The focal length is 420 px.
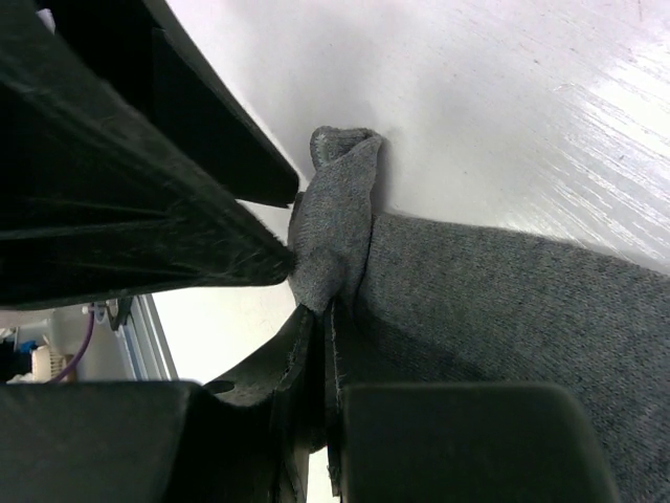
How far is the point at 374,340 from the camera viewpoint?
5.48 inches

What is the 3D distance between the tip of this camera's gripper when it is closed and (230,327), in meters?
0.098

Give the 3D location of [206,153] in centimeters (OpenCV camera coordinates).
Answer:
(-4.6, -3.5, 14.5)

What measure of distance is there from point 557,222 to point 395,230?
4.9 centimetres

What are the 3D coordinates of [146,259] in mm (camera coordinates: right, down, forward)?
(-52, 1, 113)

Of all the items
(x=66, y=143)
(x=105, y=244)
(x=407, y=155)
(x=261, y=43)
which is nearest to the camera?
(x=66, y=143)

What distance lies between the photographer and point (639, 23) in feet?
0.272

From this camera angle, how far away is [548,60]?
9.7cm

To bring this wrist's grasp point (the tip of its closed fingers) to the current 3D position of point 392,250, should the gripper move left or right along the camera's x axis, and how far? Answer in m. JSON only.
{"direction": "right", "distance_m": 0.023}

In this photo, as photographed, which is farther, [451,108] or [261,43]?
[261,43]

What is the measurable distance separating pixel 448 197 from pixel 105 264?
0.321 feet

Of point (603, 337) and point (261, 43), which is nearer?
point (603, 337)

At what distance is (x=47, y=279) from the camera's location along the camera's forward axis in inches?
4.27

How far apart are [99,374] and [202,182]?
0.496 meters

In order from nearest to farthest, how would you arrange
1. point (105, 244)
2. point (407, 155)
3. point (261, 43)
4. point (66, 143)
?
point (66, 143) < point (105, 244) < point (407, 155) < point (261, 43)

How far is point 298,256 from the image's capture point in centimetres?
13.6

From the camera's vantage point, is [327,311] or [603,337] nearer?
[603,337]

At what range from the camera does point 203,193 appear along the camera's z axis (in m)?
0.102

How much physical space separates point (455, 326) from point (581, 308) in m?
0.034

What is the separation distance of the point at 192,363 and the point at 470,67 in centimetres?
24.2

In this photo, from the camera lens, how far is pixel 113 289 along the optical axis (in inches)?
4.42

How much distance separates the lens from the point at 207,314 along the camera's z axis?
253mm

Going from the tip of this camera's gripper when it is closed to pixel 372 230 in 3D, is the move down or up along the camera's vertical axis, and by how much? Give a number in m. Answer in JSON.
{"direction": "up", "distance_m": 0.028}

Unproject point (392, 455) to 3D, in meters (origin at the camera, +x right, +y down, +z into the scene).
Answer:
(0.004, 0.016, 0.033)

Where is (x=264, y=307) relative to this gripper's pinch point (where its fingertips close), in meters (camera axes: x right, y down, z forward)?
(-0.030, 0.006, 0.051)

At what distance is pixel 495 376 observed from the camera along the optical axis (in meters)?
0.107

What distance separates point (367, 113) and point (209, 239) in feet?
0.235
